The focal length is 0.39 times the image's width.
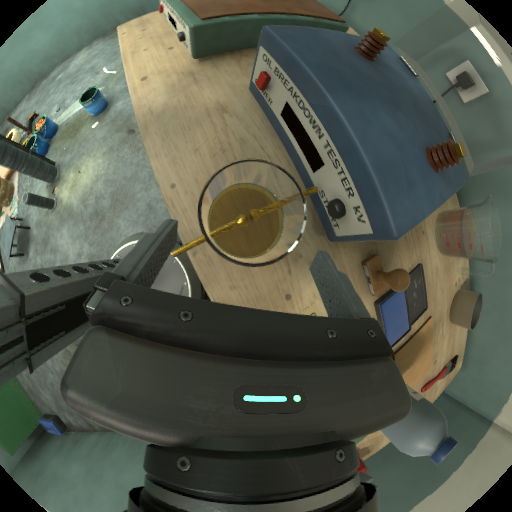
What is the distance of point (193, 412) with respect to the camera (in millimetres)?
33

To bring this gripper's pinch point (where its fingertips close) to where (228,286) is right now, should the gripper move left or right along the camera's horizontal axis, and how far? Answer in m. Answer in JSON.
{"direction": "left", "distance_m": 0.028}

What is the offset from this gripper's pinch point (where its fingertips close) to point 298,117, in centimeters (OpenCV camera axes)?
(5.1, -13.7, 1.8)

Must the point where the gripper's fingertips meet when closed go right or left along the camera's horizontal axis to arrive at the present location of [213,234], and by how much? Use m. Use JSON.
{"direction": "left", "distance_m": 0.035}

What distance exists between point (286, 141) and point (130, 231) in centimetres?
113.9

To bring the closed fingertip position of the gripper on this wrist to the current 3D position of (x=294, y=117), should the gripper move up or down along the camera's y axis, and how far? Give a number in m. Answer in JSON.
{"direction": "up", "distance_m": 0.141}

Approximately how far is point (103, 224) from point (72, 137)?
0.890m

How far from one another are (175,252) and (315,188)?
0.161 meters

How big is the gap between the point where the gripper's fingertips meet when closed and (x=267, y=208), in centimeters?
6.1

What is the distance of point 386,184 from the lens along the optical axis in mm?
129

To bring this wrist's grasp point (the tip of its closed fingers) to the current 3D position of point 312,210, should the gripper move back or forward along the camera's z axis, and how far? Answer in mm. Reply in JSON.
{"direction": "forward", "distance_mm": 104}

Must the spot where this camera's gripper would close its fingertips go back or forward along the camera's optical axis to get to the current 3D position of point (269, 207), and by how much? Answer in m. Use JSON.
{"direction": "forward", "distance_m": 0.043}

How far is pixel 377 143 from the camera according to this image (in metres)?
0.127

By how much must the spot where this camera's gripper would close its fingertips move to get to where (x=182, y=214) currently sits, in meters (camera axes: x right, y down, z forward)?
(-0.085, -0.043, 0.078)

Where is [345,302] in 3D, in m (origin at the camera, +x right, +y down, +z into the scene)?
(0.052, 0.027, 0.106)

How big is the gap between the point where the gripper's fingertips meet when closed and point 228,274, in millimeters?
100

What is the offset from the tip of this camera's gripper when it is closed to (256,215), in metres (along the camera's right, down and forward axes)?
(0.007, -0.032, 0.039)

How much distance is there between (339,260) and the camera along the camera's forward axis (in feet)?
0.873

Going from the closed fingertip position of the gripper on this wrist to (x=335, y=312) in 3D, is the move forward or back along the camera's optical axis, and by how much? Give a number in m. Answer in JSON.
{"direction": "back", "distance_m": 0.040}

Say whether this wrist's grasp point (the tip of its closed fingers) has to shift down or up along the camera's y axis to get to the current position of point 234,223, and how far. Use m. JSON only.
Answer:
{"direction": "up", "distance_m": 0.024}
